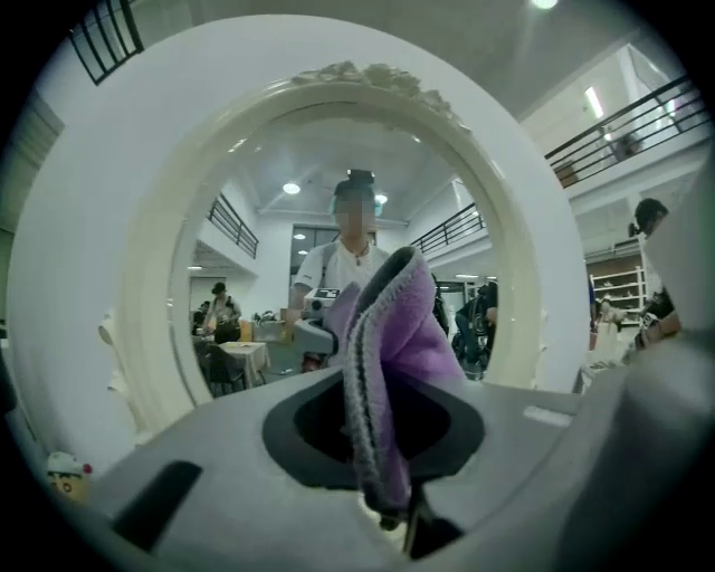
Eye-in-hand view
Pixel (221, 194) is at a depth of 2.86 meters.
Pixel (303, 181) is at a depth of 4.37 meters.
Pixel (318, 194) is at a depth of 5.07 meters.
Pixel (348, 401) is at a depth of 0.07 meters.
